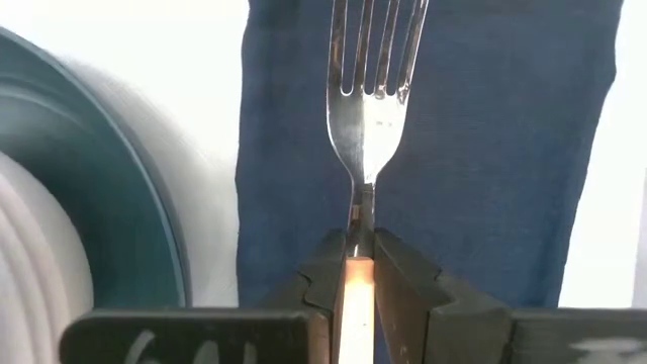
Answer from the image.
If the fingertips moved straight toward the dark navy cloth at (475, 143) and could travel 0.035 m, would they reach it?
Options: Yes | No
No
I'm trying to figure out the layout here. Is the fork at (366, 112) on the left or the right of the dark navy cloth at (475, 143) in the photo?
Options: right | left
left
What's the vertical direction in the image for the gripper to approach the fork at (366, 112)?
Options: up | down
up
